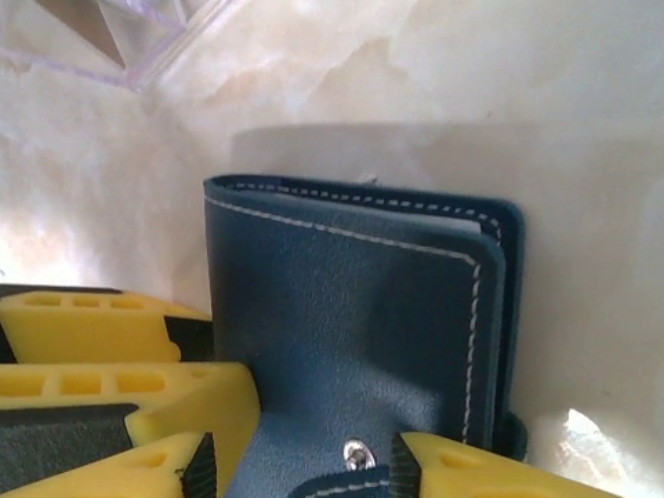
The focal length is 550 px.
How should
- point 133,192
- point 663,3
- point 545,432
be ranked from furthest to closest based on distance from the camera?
point 133,192 → point 545,432 → point 663,3

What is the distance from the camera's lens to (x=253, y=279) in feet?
0.403

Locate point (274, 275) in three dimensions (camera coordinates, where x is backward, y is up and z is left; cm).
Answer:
(-11.9, -0.6, 1.3)

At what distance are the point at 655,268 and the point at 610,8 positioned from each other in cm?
4.1

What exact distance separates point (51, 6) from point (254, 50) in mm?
45

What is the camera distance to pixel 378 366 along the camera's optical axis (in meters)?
0.106

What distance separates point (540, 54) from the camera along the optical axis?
92 mm

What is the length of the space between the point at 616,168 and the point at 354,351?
0.186 ft

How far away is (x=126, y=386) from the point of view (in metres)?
0.114

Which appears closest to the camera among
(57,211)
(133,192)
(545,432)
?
(545,432)

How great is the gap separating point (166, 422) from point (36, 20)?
6.47 inches

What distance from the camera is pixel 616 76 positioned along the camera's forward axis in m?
0.086

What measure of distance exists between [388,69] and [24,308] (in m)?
0.114

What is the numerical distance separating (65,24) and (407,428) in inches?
4.50

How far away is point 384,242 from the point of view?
0.099 meters

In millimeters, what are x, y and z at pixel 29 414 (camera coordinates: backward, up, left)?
(-92, -29, 54)

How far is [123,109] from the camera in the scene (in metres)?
0.168

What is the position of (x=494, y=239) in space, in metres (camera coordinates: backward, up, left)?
(-0.098, 0.002, -0.029)

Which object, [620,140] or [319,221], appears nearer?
[620,140]

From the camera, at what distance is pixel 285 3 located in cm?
12.1

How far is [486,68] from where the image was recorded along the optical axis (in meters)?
0.098

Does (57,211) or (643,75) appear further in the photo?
(57,211)

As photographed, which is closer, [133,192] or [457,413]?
[457,413]
